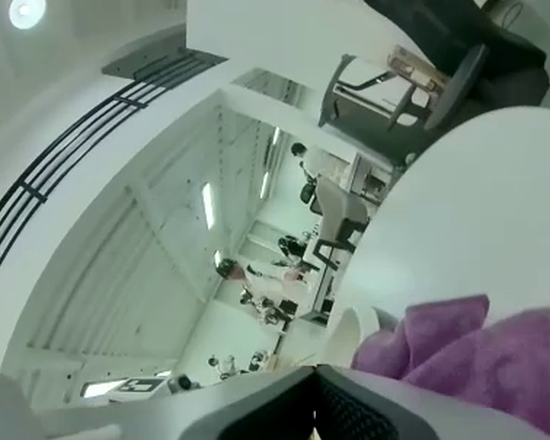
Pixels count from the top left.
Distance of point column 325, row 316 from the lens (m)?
1.473 m
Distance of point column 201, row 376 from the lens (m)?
4.368 m
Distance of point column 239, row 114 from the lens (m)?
4.068 m
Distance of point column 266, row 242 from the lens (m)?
5.193 m
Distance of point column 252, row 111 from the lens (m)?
2.894 m
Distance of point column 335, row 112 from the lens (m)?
1.989 m
